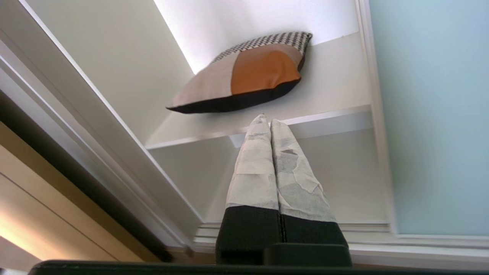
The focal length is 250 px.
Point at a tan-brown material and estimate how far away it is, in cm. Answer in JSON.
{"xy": [265, 65], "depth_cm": 61.5}
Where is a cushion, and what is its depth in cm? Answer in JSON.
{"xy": [252, 75], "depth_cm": 62.4}
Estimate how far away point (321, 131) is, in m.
1.089
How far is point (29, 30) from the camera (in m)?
0.591
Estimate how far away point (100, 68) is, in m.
0.724
